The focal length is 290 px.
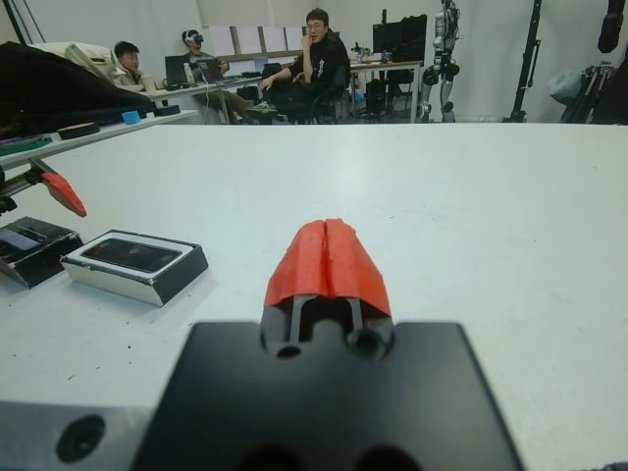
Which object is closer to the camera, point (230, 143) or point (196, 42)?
point (230, 143)

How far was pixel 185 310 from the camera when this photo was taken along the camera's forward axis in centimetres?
19.5

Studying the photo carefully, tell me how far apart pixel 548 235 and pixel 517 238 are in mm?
25

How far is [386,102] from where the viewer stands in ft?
10.097

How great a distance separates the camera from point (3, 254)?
0.772 ft

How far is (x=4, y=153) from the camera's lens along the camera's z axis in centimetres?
78.2

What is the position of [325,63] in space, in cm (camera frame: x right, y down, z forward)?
(1.5, -144.4, 221.0)

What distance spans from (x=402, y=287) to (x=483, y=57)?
300.3cm

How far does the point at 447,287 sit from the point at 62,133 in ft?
3.591

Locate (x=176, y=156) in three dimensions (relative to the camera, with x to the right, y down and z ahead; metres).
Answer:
(-0.288, -0.191, 0.573)

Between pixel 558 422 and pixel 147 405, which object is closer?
pixel 558 422

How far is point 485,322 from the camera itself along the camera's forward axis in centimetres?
16.3

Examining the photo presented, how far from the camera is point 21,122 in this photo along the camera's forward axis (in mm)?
912

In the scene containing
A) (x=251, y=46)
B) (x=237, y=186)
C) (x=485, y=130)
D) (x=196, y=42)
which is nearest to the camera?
(x=237, y=186)

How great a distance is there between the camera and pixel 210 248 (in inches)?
10.32

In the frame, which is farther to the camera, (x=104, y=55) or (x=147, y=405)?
(x=104, y=55)

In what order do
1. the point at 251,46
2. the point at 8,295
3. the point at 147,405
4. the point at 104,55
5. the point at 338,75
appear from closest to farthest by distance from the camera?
the point at 147,405, the point at 8,295, the point at 104,55, the point at 338,75, the point at 251,46

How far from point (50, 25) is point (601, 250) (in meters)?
3.137

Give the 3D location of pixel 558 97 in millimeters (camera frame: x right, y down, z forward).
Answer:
(1632, -1085, 1994)

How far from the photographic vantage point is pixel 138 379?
0.502ft

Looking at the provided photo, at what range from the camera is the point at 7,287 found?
239 mm

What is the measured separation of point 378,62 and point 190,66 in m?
1.629

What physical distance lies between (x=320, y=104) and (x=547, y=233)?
2492 millimetres
